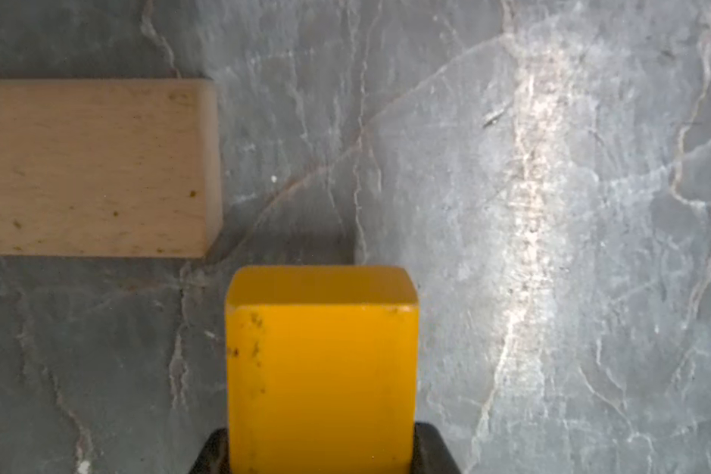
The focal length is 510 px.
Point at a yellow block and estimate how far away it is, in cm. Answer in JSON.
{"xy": [318, 325], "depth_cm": 7.4}
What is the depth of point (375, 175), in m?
0.103
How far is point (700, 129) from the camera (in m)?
0.098
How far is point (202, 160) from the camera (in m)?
0.091
